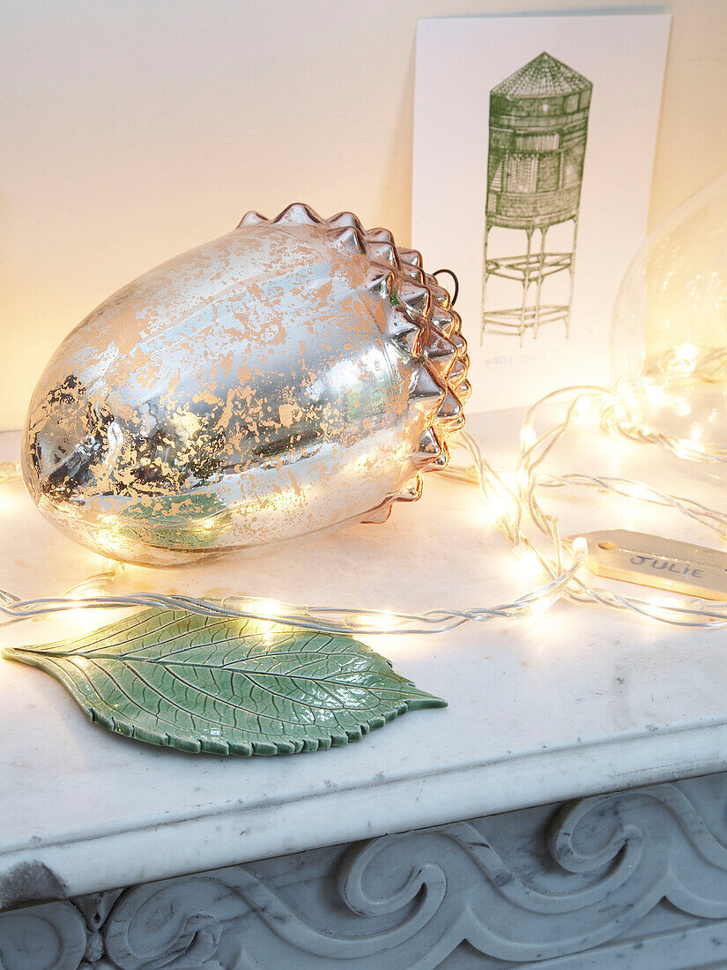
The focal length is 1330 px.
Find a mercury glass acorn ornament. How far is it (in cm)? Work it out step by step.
Position in the image: (248, 394)
Edges: (26, 483), (453, 312)
Apparent span = sqrt((453 - 26)^2 + (483 - 312)^2) = 460 px
True span ≈ 18.0 cm
Distance from the camera = focal length * true span / apparent span = 1330 * 18.0 / 460 = 52.0 cm
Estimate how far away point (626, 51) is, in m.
0.712
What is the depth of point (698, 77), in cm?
73.9
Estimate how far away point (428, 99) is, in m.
0.687
